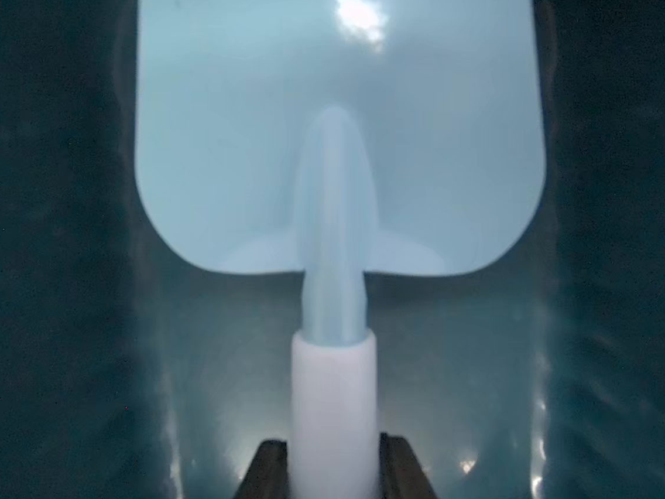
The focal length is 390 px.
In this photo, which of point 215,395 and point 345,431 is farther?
point 215,395

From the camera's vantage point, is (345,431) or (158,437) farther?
(158,437)

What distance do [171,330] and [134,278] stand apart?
0.020 meters

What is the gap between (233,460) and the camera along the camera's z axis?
0.138 meters

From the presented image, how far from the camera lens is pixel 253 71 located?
3.26 inches

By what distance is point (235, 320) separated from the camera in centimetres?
13.2

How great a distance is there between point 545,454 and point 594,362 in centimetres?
3.6

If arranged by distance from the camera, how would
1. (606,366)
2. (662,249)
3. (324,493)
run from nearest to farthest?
1. (324,493)
2. (662,249)
3. (606,366)

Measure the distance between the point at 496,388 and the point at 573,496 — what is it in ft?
0.142

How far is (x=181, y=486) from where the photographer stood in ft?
0.448

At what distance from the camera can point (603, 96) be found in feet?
0.391

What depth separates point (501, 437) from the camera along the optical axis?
0.461ft

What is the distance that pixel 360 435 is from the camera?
7.5 centimetres

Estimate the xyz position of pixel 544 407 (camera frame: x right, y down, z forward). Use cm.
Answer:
(7.3, 5.1, 14.0)

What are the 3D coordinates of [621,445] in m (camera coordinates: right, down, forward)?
(0.086, 0.055, 0.124)

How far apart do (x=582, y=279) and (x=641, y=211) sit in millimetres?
28

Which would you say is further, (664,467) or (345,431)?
(664,467)

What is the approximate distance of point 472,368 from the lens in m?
0.137

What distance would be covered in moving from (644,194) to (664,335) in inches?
1.39

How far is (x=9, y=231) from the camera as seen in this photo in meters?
0.081

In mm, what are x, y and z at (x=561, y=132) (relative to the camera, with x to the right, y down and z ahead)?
(75, -36, 133)

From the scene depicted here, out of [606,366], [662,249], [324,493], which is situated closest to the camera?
[324,493]

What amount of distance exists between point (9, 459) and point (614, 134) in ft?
0.557
